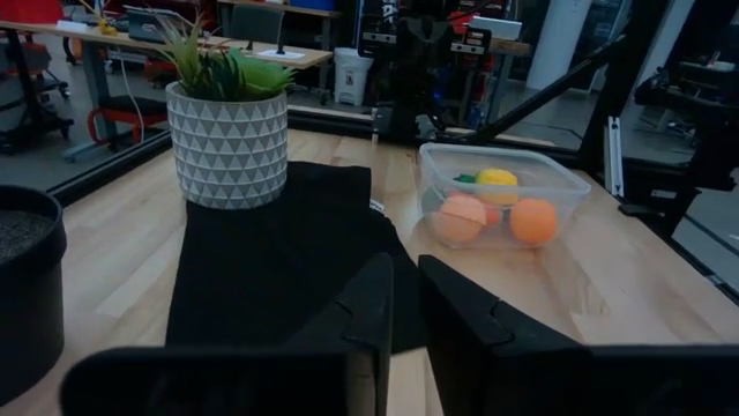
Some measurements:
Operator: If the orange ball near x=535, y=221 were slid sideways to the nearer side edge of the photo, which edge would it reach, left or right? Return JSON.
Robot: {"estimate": "right"}
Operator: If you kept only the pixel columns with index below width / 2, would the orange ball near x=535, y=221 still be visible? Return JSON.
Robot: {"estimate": "no"}
